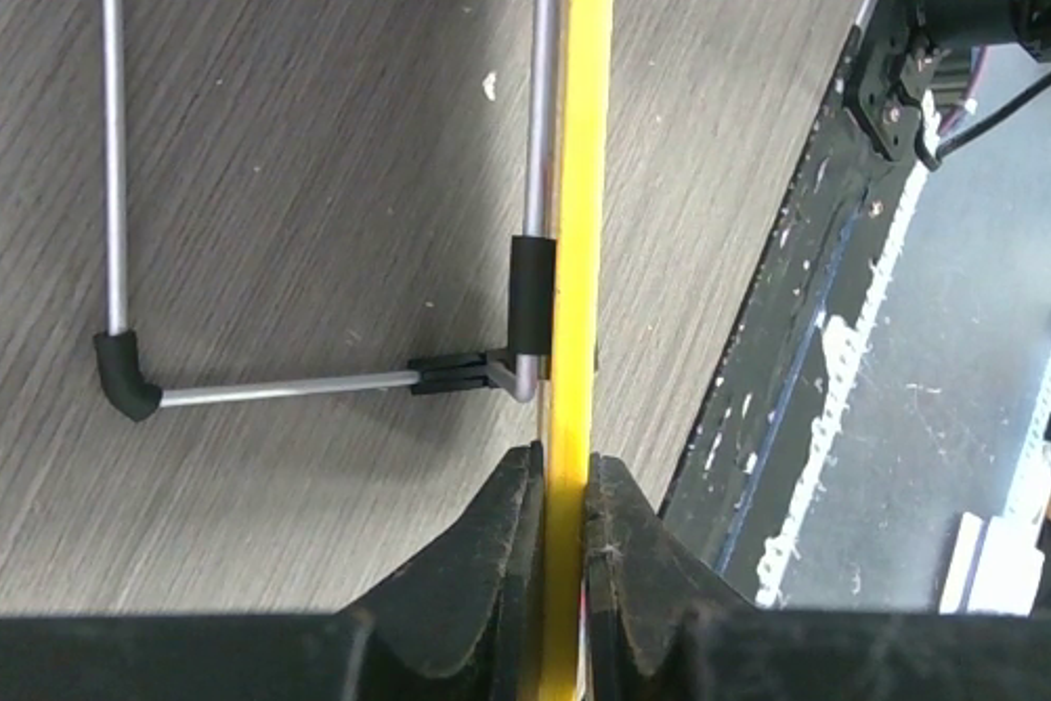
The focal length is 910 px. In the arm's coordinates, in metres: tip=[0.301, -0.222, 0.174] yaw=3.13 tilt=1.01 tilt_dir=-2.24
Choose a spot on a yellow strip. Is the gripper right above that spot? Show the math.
Yellow strip: pixel (563, 590)
Spot straight below the gripper: (176, 366)
Error right in the image ≈ -0.018 m (as if seen from straight overhead; perspective puts the point's pixel right of the landing spot)
Error up in the image ≈ -0.010 m
Image right, in the arm's axes = (cos(yaw), sin(yaw)) = (cos(3.13), sin(3.13)) = (-1.000, 0.012)
Image up, in the arm's axes = (-sin(yaw), cos(yaw)) = (-0.012, -1.000)
Move = error right × image right + error up × image up = -0.018 × (-1.000, 0.012) + (-0.010) × (-0.012, -1.000) = (0.018, 0.010) m
New position = tip + move = (0.301, -0.222) + (0.018, 0.010) = (0.319, -0.212) m
Length of the move = √(0.018² + 0.010²) = 0.021 m
Lined up (within 0.02 m)? 0.021 ≥ 0.02, so no
